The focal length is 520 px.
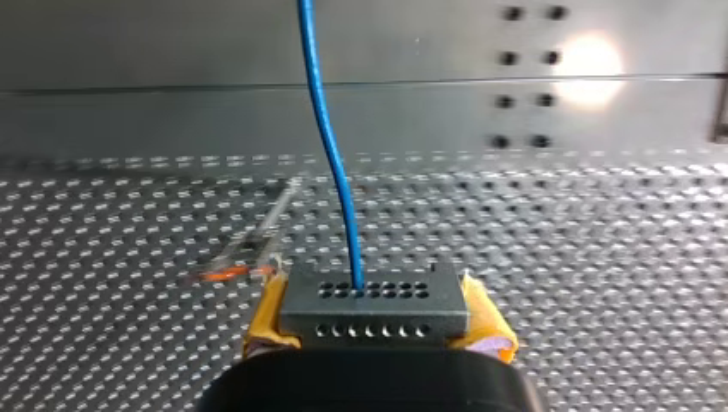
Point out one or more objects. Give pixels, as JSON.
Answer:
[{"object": "dark connector", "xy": [375, 308]}]

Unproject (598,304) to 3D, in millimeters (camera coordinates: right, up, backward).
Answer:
(196, -71, -438)

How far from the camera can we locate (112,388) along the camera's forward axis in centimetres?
47.5

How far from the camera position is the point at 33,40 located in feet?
1.249

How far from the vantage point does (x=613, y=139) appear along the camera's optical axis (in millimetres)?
393

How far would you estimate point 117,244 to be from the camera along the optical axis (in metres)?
0.430

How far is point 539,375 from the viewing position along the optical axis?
461mm

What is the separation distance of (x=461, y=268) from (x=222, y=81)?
0.786 ft

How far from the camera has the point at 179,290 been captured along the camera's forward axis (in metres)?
0.442

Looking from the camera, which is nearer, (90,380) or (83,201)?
(83,201)

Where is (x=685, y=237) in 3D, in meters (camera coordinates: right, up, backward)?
(0.257, -0.014, -0.417)

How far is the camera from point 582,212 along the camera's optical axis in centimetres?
41.2

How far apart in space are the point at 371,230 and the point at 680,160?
9.59 inches

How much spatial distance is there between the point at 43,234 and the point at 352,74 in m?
0.286

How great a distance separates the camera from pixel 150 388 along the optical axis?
47.4 centimetres

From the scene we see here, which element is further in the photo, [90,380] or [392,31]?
[90,380]

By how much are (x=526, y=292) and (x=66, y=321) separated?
15.69 inches
